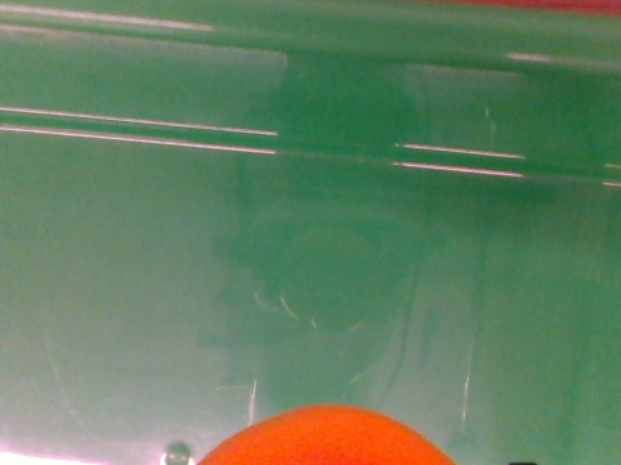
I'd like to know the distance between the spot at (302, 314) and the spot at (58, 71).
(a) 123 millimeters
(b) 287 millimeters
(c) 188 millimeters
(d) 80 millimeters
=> a
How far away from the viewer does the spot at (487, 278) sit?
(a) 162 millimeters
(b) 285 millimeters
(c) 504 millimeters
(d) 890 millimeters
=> b
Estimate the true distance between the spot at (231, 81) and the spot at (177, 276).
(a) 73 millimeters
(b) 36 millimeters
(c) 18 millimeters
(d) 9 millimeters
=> a
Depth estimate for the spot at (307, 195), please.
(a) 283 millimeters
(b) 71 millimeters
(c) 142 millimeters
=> a
